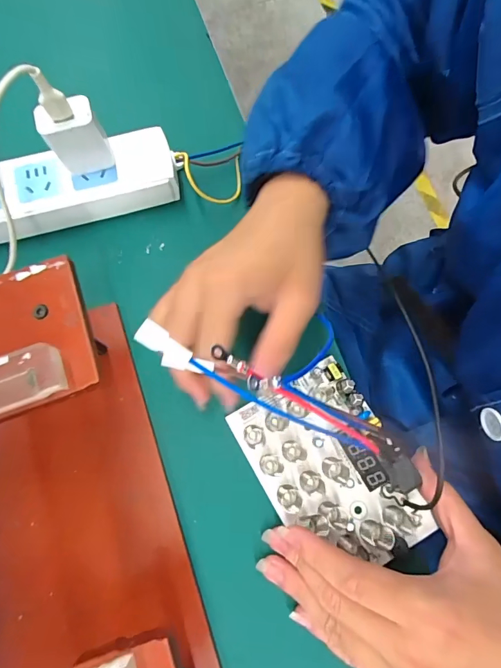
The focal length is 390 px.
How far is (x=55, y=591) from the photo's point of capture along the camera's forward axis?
241 millimetres

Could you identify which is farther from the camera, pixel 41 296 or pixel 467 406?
pixel 467 406

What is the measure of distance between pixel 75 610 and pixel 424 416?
304mm

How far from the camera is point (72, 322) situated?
0.634 ft

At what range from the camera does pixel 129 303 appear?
0.295 meters

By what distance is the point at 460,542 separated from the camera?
23.5cm

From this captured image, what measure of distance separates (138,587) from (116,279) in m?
0.209

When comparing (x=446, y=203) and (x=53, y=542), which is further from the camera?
(x=446, y=203)

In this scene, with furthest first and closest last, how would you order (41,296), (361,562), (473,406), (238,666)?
1. (473,406)
2. (238,666)
3. (361,562)
4. (41,296)

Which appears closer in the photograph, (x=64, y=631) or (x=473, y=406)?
(x=64, y=631)

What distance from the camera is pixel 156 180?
288mm

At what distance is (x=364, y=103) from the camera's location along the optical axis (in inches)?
9.63

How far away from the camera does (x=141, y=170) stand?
28.9cm

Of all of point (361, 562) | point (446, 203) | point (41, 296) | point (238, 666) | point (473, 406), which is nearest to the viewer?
point (41, 296)

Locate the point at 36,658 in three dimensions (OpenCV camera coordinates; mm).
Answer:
(-125, 188, 227)

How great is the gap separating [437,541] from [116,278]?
282mm

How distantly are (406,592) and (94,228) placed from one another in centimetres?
31.3

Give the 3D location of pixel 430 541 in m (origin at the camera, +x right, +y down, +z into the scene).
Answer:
(0.111, 0.128, 0.255)

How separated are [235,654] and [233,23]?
5.379 feet

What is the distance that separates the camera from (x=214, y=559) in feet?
0.836

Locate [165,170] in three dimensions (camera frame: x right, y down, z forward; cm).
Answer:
(-6.5, -12.4, 29.0)

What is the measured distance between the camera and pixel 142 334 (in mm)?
146

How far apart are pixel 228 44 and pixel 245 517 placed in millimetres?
1466
